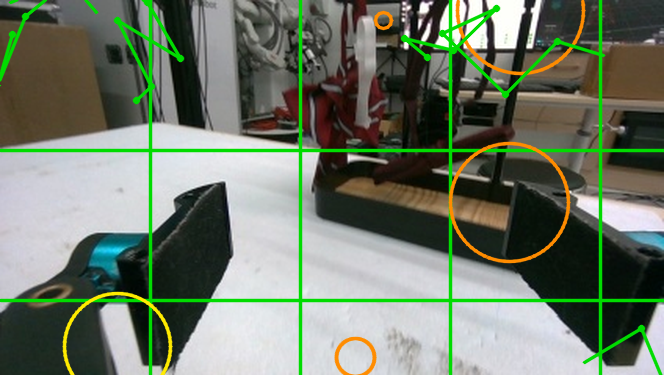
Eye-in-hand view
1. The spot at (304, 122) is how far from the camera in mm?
281 mm
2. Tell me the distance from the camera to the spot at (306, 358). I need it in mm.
166 mm
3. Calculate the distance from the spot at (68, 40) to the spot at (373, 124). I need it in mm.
1896 mm
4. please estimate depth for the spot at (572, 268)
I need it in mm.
74 mm
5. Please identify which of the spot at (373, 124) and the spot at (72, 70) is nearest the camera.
the spot at (373, 124)
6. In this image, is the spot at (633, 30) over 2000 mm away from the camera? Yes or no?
no
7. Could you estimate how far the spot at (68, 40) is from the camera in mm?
1596 mm
